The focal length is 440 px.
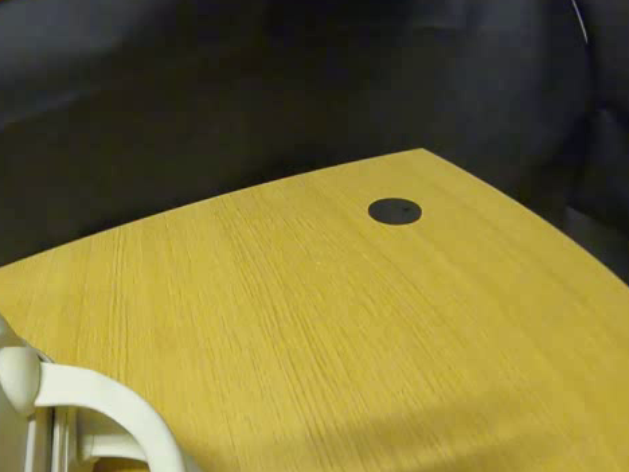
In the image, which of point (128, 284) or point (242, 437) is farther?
point (128, 284)

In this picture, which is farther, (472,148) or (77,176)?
(472,148)

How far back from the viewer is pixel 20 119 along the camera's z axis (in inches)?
13.44

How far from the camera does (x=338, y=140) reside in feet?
1.627

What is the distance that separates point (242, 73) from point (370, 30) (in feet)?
0.537

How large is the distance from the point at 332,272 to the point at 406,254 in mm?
68

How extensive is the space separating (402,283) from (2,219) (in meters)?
0.414

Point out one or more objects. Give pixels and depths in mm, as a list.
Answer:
- wooden table (418, 396): 238 mm

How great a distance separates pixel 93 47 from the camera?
340mm

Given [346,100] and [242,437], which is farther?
[346,100]

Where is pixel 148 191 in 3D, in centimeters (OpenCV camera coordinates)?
(-17.6, -6.0, 44.1)

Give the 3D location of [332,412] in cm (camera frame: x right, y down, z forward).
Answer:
(1.6, 11.3, 22.9)

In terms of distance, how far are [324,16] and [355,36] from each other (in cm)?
4.3

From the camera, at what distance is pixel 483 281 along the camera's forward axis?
0.327m

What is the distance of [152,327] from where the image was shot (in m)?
0.297

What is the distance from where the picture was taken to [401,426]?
21.9 cm

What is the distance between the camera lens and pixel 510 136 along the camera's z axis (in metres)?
0.566

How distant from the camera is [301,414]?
228 millimetres
